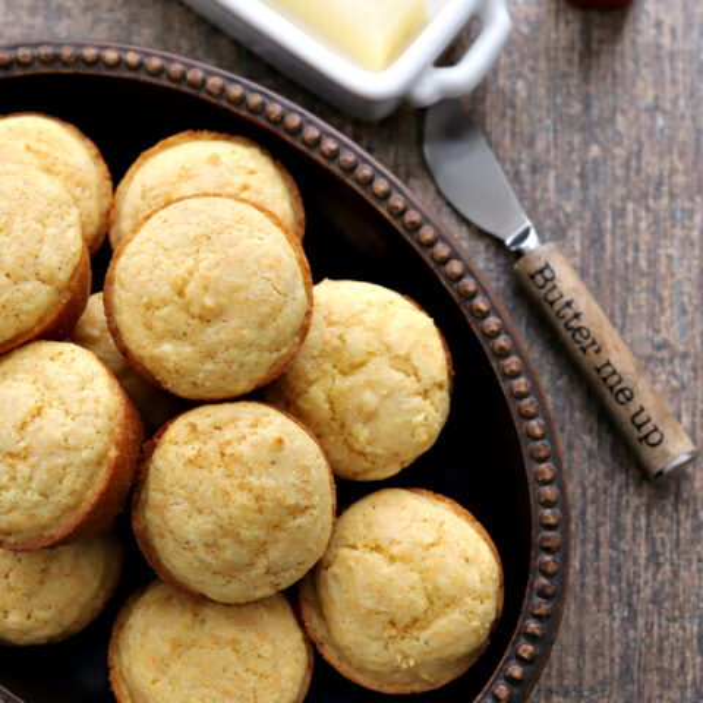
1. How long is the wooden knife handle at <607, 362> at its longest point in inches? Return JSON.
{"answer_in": 3.8}
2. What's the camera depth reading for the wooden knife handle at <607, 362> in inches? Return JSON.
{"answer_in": 18.1}
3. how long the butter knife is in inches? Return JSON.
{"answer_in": 6.3}
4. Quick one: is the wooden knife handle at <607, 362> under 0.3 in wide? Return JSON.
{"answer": false}
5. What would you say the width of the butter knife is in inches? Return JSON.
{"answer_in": 0.7}
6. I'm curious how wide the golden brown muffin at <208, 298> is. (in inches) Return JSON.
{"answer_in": 2.5}
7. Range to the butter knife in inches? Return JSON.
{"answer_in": 18.2}
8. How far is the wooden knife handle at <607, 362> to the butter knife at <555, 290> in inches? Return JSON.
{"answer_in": 1.3}
